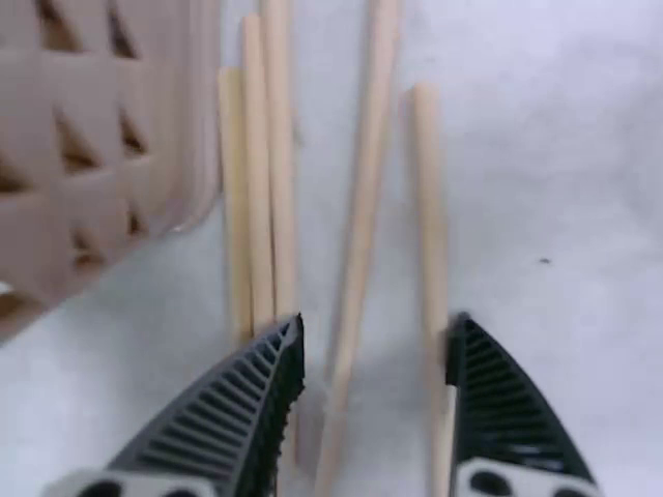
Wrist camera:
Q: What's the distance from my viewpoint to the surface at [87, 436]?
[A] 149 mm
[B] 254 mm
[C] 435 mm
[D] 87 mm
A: A
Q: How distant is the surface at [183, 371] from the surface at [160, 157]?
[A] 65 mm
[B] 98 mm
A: A
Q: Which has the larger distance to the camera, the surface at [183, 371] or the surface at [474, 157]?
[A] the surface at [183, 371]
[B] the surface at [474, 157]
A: A
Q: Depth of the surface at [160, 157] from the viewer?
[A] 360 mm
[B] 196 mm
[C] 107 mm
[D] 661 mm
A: C
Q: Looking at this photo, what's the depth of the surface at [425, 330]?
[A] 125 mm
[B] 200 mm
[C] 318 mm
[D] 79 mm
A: A
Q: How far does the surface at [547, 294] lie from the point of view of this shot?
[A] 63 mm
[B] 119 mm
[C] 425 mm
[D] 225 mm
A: B
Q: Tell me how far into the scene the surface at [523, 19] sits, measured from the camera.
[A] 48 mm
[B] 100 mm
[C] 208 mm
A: B
